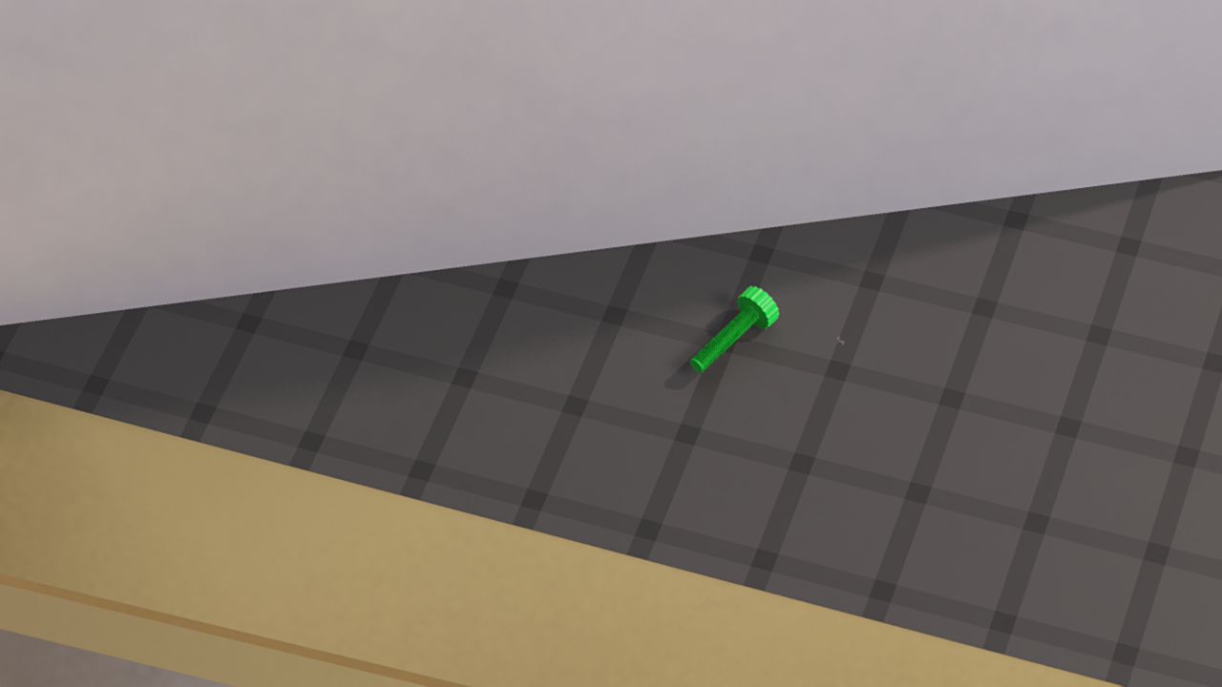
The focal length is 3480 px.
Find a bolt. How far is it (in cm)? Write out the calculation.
Position in the image: (749, 315)
Opposite edges: (695, 369), (769, 296)
Size in pixels = √((769 - 695)² + (369 - 296)²) = 104 px
True size ≈ 3.0 cm
Depth = focal length · true size / size in pixels = 3480 · 3.0 / 104 = 100.4 cm
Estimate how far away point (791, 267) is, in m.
1.004
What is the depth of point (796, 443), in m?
0.967
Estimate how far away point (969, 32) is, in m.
0.955
